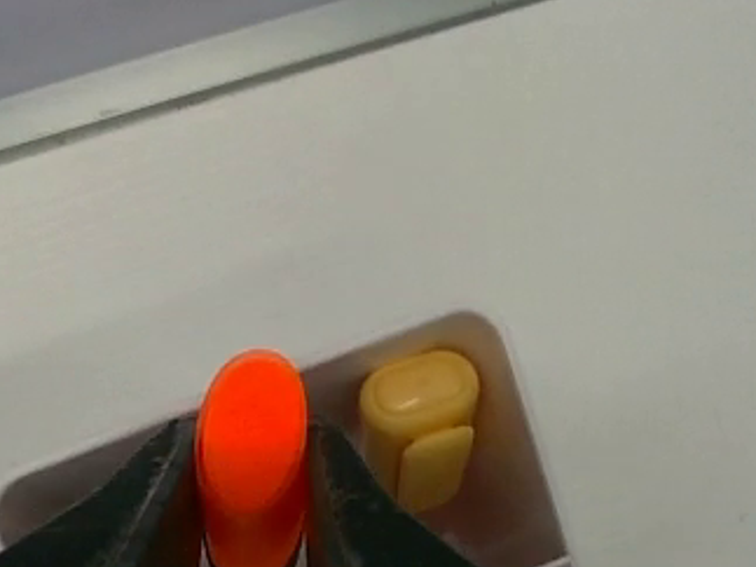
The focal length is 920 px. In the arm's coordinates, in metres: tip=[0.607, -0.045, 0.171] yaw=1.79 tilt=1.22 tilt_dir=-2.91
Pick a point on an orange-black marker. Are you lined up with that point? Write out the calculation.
Orange-black marker: pixel (251, 420)
Going straight down, the gripper lands at: (256, 445)
Error right in the picture ≈ 0.001 m
Error up in the picture ≈ -0.002 m
Picture right, in the arm's axes = (cos(yaw), sin(yaw)) = (cos(1.79), sin(1.79)) = (-0.217, 0.976)
Picture up, in the arm's axes = (-sin(yaw), cos(yaw)) = (-0.976, -0.217)
Move = error right × picture right + error up × picture up = 0.001 × (-0.217, 0.976) + (-0.002) × (-0.976, -0.217) = (0.002, 0.001) m
New position = tip + move = (0.607, -0.045) + (0.002, 0.001) = (0.609, -0.044) m
Distance to move = √(0.002² + 0.001²) = 0.002 m
Lined up (within 0.02 m)? 0.002 < 0.02, so yes
